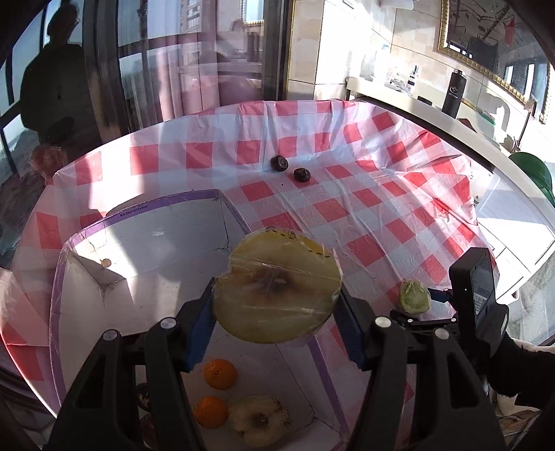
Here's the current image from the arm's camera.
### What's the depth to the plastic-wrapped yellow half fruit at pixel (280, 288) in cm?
9.7

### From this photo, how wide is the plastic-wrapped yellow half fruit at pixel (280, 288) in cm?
5.4

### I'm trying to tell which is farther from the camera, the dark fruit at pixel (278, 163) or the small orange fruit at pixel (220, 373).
dark fruit

